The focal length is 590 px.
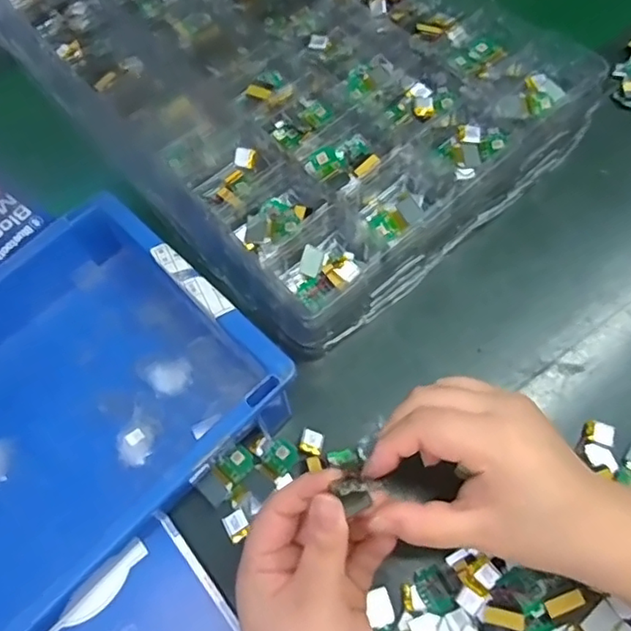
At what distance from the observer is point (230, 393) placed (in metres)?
0.401

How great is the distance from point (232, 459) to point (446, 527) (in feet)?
0.486

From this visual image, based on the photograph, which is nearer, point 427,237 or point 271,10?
point 427,237

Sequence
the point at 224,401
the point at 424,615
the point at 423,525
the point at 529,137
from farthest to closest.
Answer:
the point at 529,137, the point at 224,401, the point at 424,615, the point at 423,525

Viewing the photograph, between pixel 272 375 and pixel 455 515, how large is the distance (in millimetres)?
124

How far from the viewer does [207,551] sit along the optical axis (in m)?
0.374

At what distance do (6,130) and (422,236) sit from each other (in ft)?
1.322

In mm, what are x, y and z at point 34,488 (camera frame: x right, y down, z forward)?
(-183, 112, 381)

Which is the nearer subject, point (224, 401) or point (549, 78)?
point (224, 401)

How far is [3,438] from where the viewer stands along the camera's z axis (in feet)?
1.306

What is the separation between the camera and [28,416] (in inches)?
15.87

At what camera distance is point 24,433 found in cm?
39.7

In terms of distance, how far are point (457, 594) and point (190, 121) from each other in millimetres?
382

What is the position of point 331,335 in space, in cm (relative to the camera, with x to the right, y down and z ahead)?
(1.1, 1.3, 39.5)

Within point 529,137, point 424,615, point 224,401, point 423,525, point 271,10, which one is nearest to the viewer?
point 423,525

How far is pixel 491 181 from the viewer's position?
0.430 m

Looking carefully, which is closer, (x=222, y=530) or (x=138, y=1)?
(x=222, y=530)

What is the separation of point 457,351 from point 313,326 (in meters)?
0.111

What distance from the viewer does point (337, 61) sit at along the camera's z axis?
0.478m

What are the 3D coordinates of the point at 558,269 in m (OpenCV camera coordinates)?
(0.184, -0.035, 0.452)

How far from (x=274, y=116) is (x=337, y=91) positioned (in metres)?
0.056

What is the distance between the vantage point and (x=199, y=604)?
363mm

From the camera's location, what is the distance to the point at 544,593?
1.154 feet
